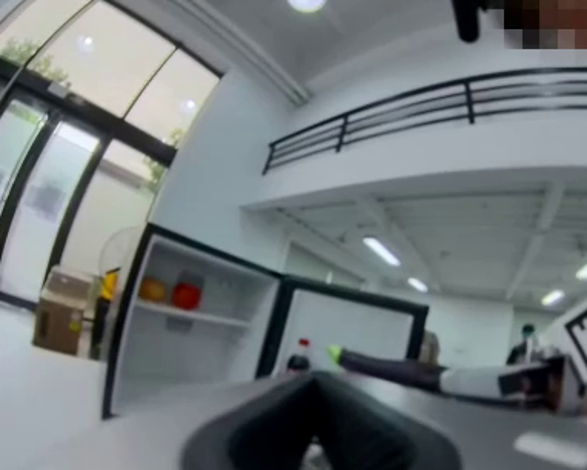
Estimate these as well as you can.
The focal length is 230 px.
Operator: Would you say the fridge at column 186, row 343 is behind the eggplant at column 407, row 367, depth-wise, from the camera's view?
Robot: yes
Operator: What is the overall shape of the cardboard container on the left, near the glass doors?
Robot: Box-shaped
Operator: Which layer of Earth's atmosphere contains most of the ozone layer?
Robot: The stratosphere
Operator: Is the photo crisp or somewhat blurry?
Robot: Somewhat blurry
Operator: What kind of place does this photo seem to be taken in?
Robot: A bright indoor space with white walls and an upper level
